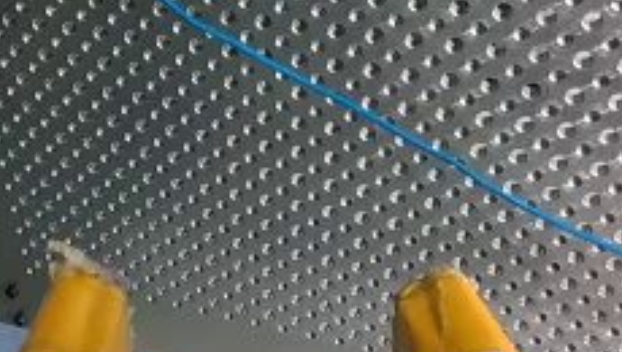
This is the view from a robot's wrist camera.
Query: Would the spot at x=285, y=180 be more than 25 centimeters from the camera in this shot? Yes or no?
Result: Yes
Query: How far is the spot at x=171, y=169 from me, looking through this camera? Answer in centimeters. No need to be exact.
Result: ~51 centimeters
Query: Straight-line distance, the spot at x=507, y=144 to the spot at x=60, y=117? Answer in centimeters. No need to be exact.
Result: ~27 centimeters
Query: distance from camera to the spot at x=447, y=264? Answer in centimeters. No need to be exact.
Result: ~49 centimeters
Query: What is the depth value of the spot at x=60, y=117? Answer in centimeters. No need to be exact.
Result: ~51 centimeters
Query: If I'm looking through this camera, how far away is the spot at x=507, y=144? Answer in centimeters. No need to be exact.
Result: ~44 centimeters
